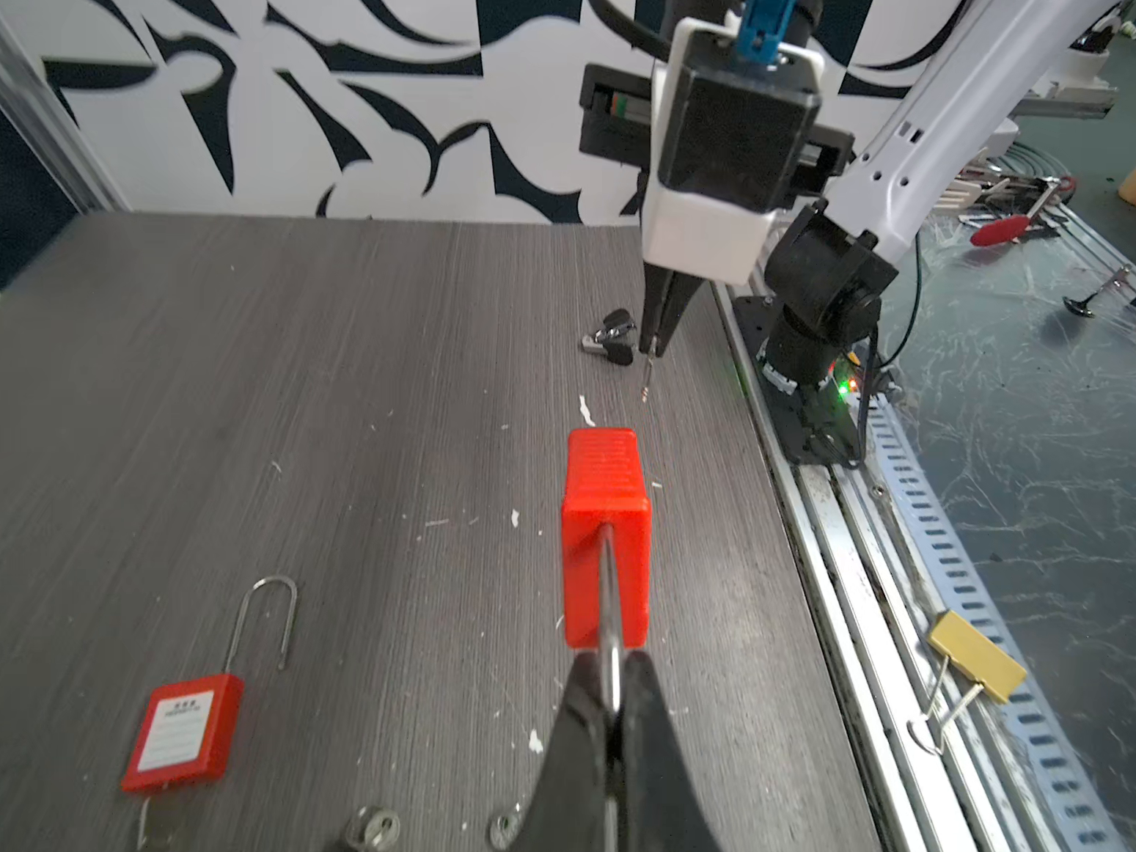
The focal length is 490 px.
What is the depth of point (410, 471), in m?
0.39
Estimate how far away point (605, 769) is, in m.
0.07
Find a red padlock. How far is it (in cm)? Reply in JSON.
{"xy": [606, 509], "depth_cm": 10.8}
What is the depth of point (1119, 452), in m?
0.46
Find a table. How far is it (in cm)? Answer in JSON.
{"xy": [191, 364], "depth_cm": 44.1}
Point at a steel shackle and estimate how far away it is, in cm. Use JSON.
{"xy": [609, 591], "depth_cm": 9.6}
